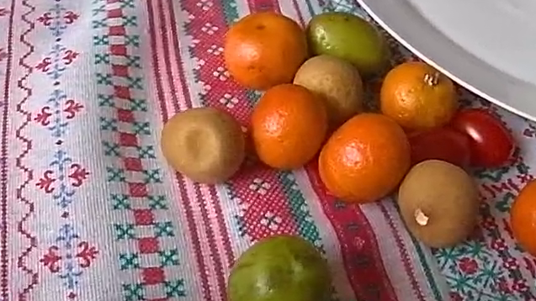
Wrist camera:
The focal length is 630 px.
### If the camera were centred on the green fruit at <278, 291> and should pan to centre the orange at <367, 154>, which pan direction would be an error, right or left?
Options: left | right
left

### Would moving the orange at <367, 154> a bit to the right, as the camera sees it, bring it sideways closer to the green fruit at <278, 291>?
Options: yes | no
no

